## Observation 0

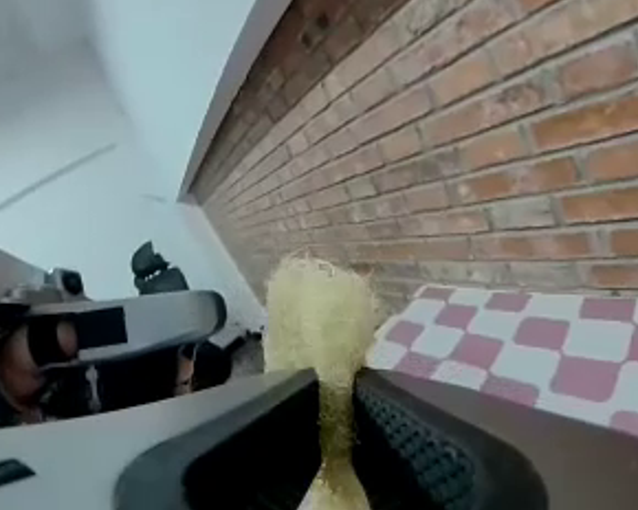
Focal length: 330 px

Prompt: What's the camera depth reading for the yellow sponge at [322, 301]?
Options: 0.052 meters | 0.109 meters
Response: 0.109 meters

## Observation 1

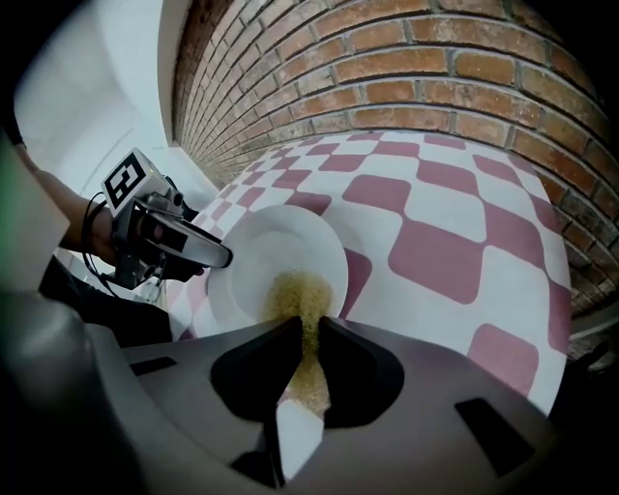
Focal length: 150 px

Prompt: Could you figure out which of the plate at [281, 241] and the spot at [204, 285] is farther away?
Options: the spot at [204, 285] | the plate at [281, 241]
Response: the spot at [204, 285]

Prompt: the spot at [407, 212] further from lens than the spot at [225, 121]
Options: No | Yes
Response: No

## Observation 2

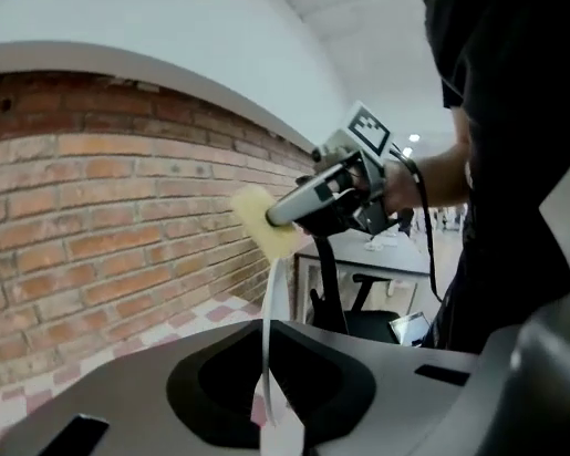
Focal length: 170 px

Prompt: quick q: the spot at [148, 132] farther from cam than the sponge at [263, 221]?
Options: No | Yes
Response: Yes

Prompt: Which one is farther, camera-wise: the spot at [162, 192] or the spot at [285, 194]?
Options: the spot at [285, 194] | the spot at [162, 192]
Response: the spot at [285, 194]

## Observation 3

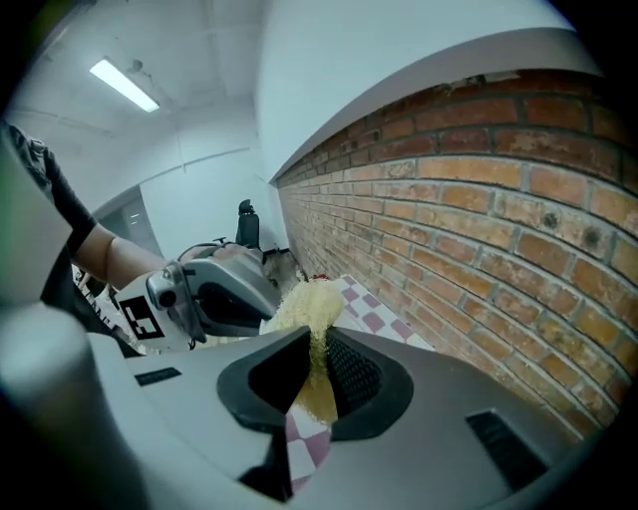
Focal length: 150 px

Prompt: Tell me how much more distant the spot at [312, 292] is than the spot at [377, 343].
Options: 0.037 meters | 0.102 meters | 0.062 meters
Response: 0.037 meters

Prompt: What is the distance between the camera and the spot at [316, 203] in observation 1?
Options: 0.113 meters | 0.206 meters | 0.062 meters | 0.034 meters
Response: 0.206 meters

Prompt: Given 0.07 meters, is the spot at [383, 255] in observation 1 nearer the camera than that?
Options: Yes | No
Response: No

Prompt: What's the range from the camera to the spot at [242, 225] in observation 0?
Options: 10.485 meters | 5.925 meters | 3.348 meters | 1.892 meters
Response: 1.892 meters

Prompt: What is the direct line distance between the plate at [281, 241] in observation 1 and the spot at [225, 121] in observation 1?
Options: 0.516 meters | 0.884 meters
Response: 0.884 meters

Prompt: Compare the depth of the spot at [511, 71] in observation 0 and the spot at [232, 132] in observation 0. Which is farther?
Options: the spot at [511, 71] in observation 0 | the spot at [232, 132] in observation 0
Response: the spot at [232, 132] in observation 0

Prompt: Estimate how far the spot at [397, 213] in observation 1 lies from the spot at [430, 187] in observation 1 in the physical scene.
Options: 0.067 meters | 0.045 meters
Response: 0.067 meters

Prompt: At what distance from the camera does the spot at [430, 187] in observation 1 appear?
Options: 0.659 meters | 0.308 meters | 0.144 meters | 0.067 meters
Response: 0.144 meters

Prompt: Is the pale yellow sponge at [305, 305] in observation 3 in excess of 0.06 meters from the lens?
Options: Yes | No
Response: Yes

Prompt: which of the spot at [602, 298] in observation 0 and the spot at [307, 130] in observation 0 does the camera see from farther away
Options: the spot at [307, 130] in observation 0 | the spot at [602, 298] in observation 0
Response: the spot at [307, 130] in observation 0

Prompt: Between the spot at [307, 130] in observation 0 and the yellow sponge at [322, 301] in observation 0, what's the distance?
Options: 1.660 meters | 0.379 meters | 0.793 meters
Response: 0.793 meters

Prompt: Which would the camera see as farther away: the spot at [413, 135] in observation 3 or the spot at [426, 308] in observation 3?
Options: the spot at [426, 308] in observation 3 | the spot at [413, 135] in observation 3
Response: the spot at [426, 308] in observation 3

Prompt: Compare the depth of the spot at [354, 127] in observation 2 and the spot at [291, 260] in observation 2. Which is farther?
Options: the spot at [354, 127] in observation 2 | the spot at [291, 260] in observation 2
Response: the spot at [291, 260] in observation 2

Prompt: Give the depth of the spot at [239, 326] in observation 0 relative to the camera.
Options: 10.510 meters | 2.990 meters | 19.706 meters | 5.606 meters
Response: 2.990 meters

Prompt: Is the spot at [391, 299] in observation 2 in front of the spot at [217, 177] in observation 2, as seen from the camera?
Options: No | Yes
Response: No

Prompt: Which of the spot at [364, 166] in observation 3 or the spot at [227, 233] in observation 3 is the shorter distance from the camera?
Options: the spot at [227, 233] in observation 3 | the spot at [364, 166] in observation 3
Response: the spot at [364, 166] in observation 3

